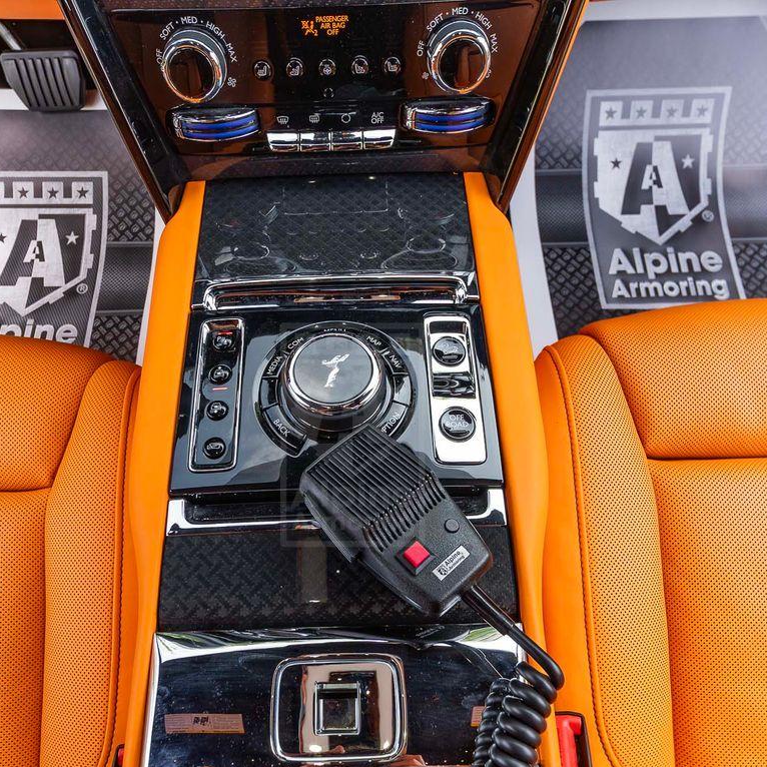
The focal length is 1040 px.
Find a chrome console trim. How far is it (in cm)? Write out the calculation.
Position in the image: (249, 700)
Opposite edges: (145, 708), (513, 669)
Size in the image = sqrt((513 - 145)^2 + (708 - 669)^2) = 370 px
Actual size ≈ 21.9 cm
Depth = focal length * actual size / size in the image = 1040 * 21.9 / 370 = 61.6 cm
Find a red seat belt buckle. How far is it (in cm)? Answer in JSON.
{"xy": [574, 760], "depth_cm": 66.1}
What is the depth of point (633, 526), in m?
0.747
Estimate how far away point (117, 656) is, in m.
0.726
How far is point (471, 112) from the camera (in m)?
0.800
